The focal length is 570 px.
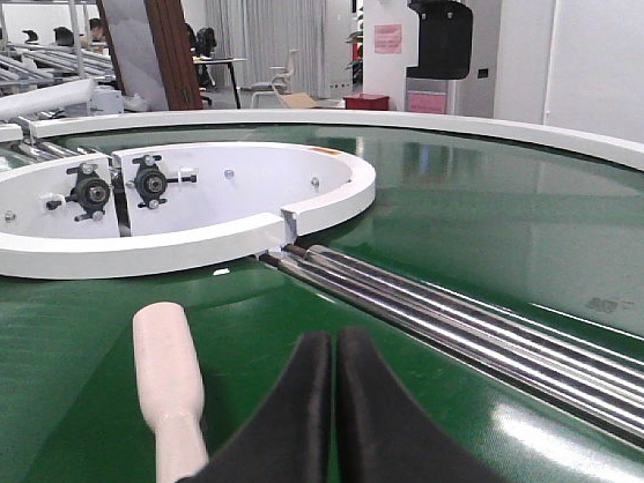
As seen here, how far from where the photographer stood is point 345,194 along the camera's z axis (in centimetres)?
78.5

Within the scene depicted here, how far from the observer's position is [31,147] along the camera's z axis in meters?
1.375

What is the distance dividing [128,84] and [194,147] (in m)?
1.346

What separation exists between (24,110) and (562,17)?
2.900m

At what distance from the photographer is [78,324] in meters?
0.536

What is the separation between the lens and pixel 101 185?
1.046 metres

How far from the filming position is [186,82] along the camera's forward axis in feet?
6.763

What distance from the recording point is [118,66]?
91.39 inches

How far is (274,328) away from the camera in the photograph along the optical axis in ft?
1.708

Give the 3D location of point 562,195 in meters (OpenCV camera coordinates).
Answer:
(0.379, -0.072, 0.900)

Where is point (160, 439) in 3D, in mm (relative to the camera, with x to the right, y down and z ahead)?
(-93, 114, 334)

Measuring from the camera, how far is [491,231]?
75.5cm

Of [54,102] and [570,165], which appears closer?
[570,165]

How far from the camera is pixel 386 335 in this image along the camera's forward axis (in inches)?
19.92

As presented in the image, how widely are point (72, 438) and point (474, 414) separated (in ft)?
0.895

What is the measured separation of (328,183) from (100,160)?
0.423 m

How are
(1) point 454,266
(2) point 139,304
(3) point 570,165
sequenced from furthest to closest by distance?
(3) point 570,165 > (1) point 454,266 > (2) point 139,304

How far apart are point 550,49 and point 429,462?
377.0 centimetres

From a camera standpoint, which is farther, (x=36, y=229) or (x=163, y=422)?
(x=36, y=229)

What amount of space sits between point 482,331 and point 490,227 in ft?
0.957

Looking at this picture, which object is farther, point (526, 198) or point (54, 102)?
point (54, 102)

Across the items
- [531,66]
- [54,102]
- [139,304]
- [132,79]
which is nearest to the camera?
[139,304]

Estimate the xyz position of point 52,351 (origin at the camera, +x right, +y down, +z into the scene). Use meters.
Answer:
(-0.228, 0.093, 0.492)
